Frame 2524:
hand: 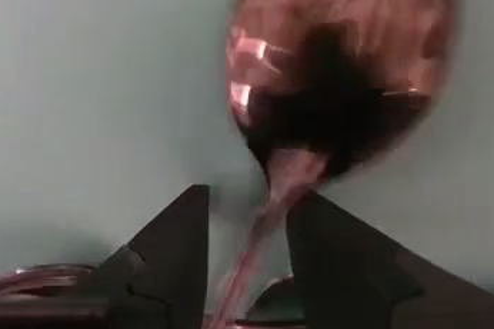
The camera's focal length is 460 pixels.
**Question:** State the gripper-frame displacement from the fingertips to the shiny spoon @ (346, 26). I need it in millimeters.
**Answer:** right 16 millimeters, up 43 millimeters, back 9 millimeters

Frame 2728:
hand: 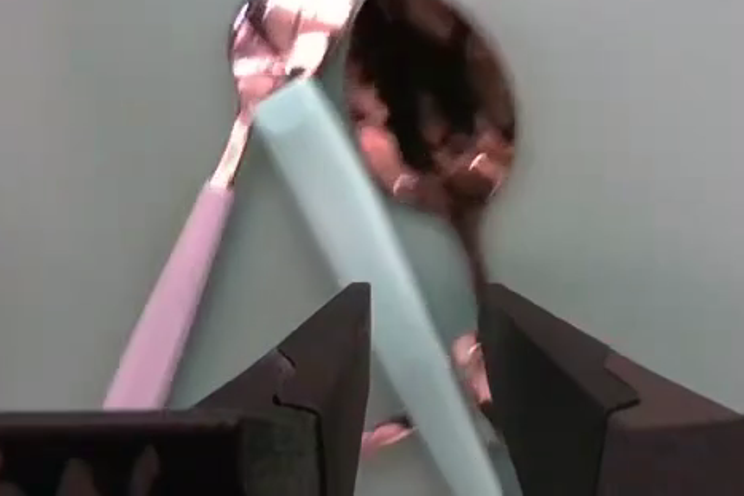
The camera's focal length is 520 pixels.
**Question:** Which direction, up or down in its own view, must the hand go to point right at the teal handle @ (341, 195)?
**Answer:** up

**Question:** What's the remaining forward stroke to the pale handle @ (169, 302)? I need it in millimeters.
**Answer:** 31 millimeters

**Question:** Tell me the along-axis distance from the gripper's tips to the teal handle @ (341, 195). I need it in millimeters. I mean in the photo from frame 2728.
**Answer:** 27 millimeters

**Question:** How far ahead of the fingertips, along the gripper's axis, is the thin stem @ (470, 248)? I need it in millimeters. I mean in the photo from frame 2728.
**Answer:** 22 millimeters

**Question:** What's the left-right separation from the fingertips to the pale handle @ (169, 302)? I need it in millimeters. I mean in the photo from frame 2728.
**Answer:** left 69 millimeters

